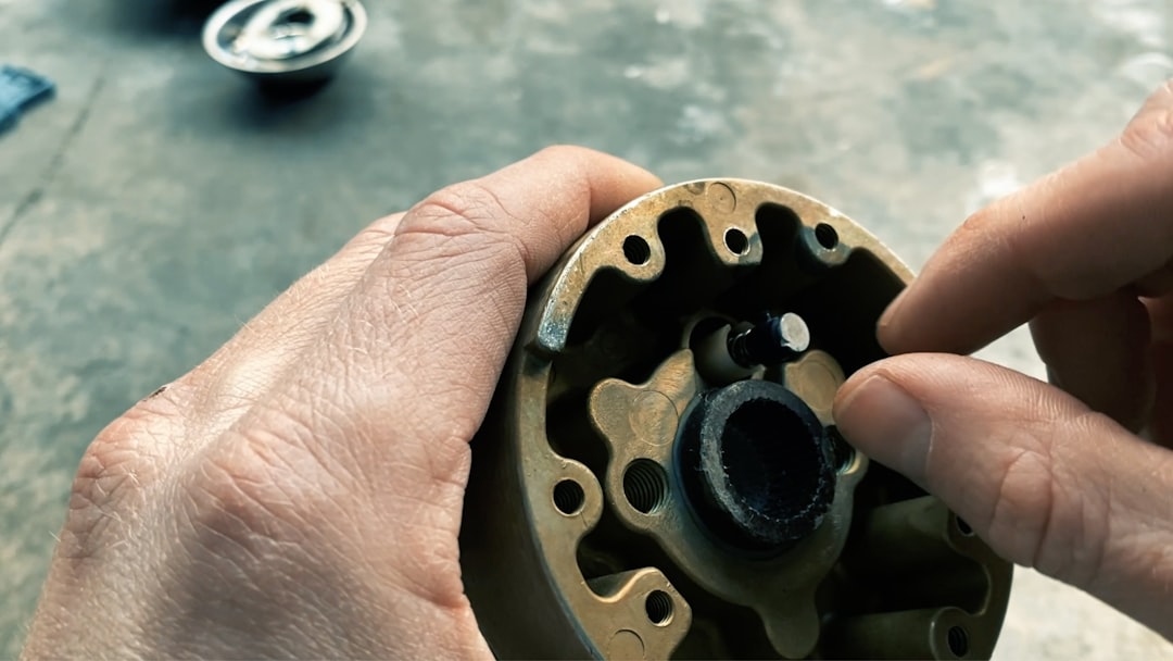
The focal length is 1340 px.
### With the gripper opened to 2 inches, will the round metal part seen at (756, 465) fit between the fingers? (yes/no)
Yes.

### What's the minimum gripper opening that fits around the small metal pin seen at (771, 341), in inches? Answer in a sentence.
The small metal pin seen at (771, 341) has a width of 0.3 inches.

